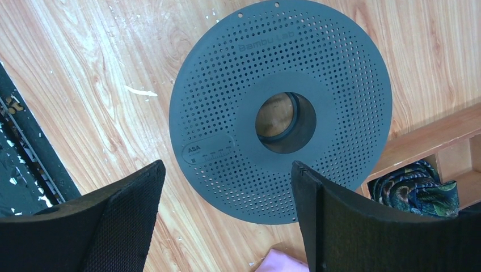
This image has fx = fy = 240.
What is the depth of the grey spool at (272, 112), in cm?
20.4
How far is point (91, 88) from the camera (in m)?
0.248
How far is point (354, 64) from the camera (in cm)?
20.8
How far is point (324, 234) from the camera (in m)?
0.093
